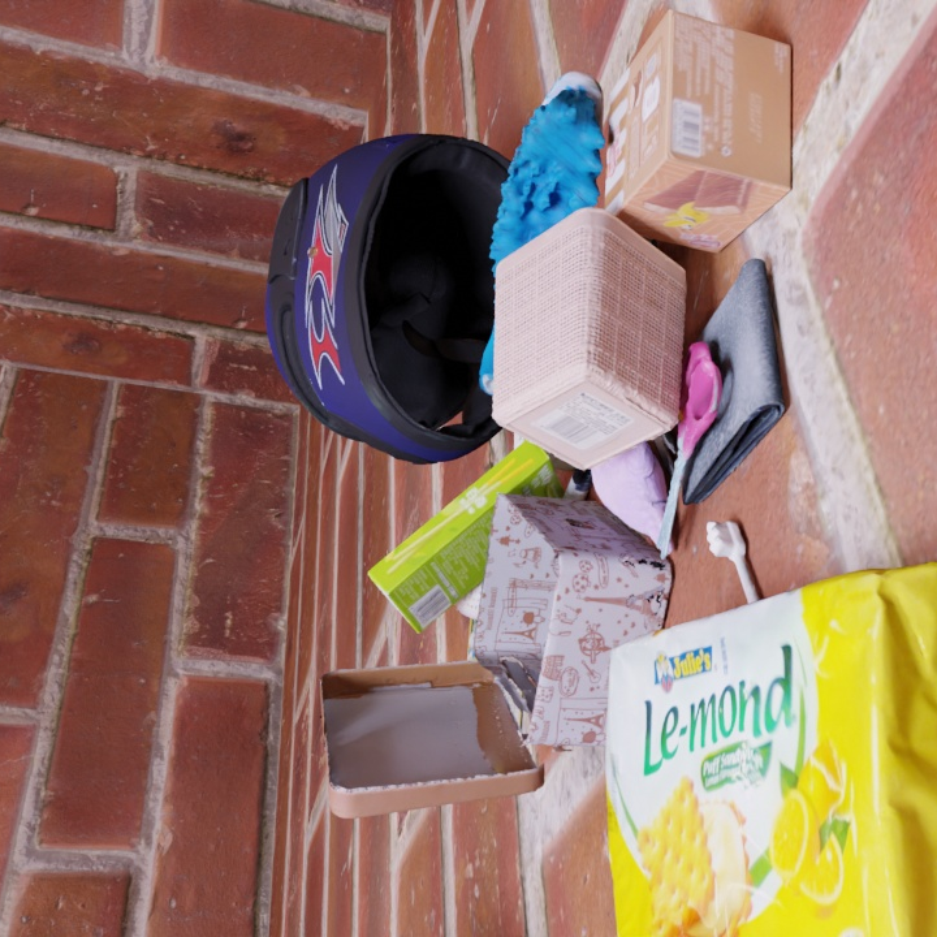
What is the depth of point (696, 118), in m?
0.65
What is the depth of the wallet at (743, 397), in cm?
68.5
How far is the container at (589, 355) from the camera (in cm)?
68.6
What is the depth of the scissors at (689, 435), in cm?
69.7
